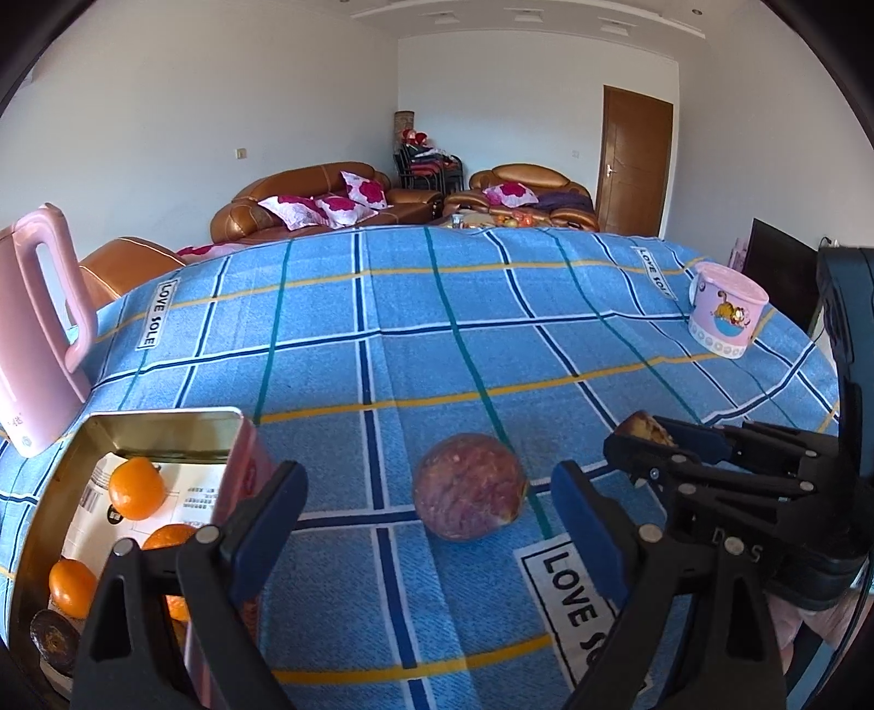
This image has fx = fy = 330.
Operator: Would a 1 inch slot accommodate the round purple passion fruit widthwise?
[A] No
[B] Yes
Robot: [A]
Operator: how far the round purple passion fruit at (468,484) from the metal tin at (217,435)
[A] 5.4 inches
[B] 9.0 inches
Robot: [A]
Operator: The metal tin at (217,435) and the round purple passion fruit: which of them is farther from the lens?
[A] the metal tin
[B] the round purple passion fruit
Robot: [A]
